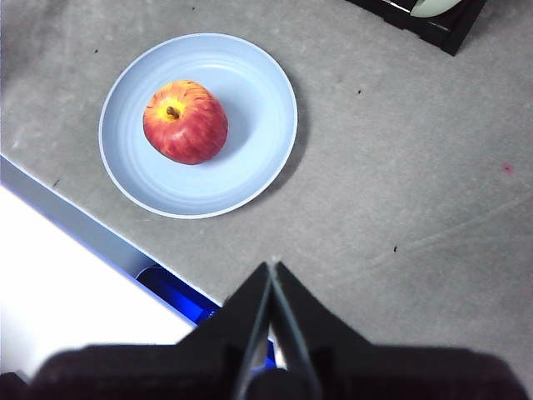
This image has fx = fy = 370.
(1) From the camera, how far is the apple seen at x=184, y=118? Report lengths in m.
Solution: about 0.323m
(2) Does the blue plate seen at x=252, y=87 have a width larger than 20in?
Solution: nope
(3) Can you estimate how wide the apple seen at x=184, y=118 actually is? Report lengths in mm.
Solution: about 75mm
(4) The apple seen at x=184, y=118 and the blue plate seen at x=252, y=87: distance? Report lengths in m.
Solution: about 0.100m
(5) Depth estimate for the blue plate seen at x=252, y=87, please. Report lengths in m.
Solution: about 0.391m
